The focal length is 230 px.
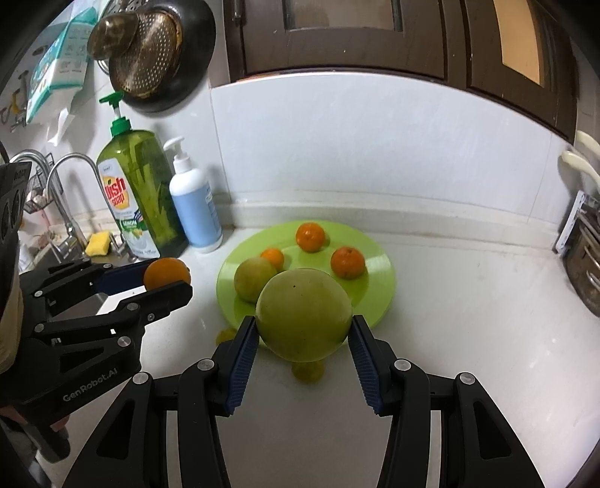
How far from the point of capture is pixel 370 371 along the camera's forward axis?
0.079m

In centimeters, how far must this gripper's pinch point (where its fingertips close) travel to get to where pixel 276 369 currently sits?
10.9

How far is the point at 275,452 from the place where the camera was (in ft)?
0.469

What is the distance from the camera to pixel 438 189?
12.26 inches

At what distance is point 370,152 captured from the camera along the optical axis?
29.9 cm

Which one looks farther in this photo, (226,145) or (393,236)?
(393,236)

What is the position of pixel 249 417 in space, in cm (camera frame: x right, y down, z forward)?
(-4.8, 14.4, 16.8)

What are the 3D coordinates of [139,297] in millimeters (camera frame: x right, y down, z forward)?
(-92, 22, 105)

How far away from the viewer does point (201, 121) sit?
0.966ft

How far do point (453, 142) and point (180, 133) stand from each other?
0.434 metres

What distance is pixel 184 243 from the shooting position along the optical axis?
36.2cm

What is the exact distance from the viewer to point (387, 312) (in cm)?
24.9

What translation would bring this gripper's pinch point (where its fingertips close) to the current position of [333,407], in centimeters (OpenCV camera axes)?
(2.6, 9.6, 4.5)

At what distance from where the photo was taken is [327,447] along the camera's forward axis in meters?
0.145

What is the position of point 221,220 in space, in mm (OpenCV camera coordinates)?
(-150, -68, 401)

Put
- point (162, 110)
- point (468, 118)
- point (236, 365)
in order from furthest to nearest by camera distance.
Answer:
point (162, 110) → point (468, 118) → point (236, 365)

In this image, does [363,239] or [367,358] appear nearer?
[367,358]

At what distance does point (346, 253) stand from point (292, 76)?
250 mm

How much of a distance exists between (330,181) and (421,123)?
167mm

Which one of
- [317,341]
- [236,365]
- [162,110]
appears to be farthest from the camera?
[162,110]

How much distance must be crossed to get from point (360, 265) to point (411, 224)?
0.149 m

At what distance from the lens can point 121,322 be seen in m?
0.083

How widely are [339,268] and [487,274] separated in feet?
0.789

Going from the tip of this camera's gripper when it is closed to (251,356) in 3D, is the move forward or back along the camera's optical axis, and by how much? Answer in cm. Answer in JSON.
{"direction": "back", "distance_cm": 3.0}

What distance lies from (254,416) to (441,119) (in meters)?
0.420

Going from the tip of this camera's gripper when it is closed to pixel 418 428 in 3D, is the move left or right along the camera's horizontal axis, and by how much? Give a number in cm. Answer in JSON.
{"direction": "right", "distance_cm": 3.1}

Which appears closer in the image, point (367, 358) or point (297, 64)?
point (367, 358)
